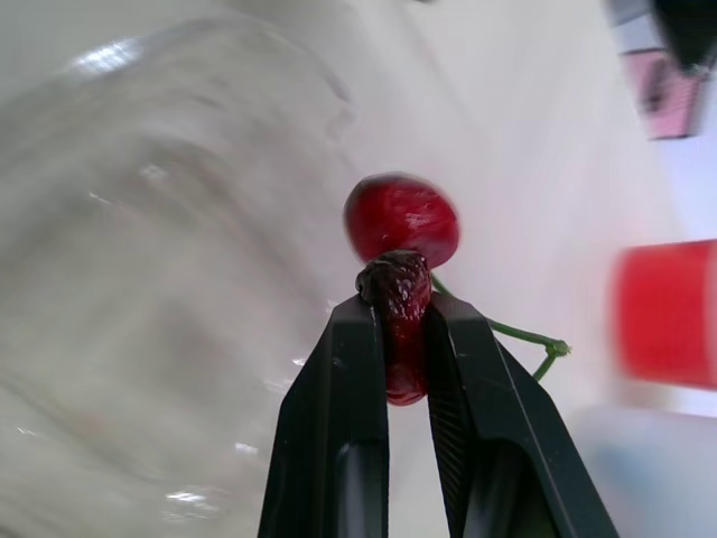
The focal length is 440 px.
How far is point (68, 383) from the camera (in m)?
0.151
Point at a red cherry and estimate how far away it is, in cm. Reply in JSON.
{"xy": [394, 212], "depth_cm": 9.7}
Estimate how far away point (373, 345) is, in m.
0.071
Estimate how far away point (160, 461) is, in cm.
16.6
